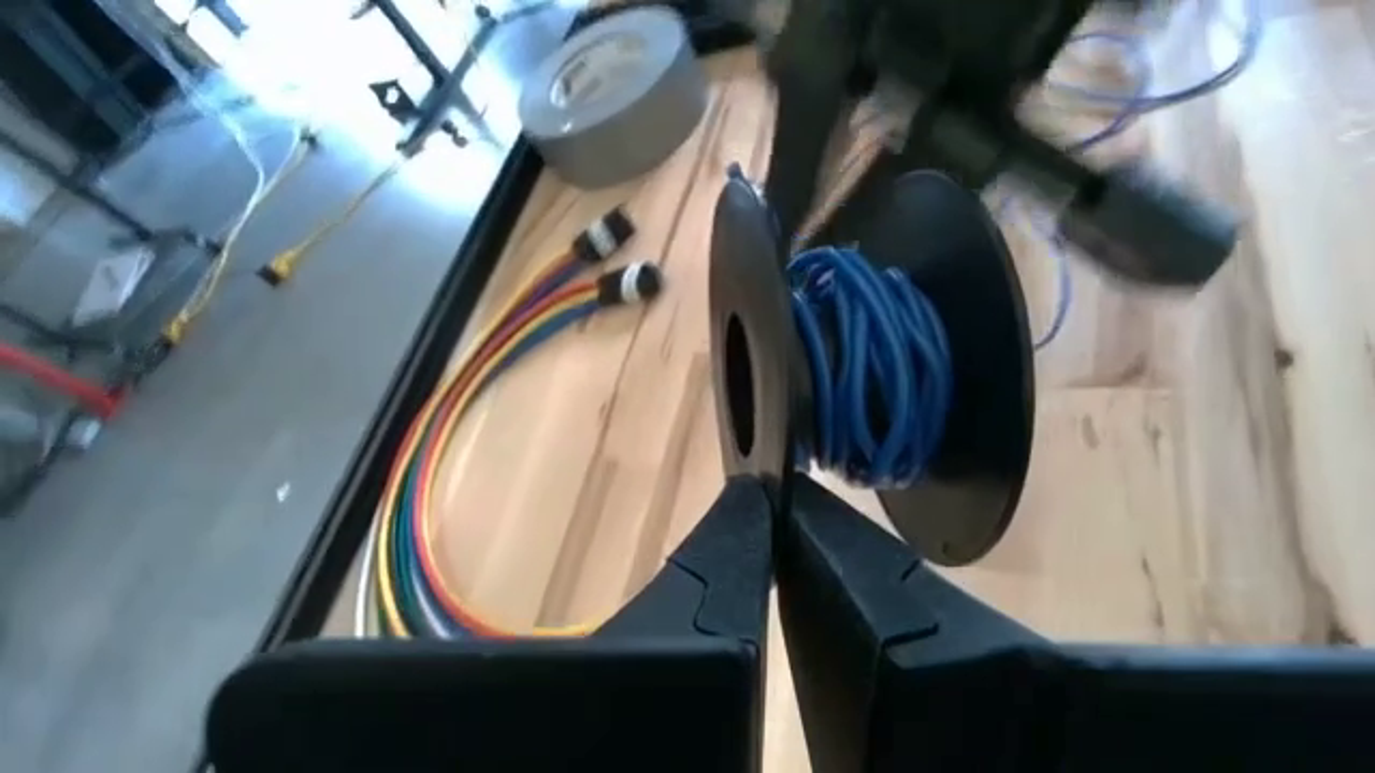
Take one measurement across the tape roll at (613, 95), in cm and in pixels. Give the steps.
Actual size ≈ 12.7 cm
Edges: (533, 141), (695, 60)
Size in pixels = √((695 - 533)² + (141 - 60)²) = 181 px
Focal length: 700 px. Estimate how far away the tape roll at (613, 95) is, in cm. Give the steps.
Depth = focal length × actual size / size in pixels = 700 × 12.7 / 181 = 49.1 cm
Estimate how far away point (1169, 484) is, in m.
0.259
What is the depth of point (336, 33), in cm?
350.2
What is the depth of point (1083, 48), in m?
0.395
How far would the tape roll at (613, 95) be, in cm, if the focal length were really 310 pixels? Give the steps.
Depth = focal length × actual size / size in pixels = 310 × 12.7 / 181 = 21.8 cm
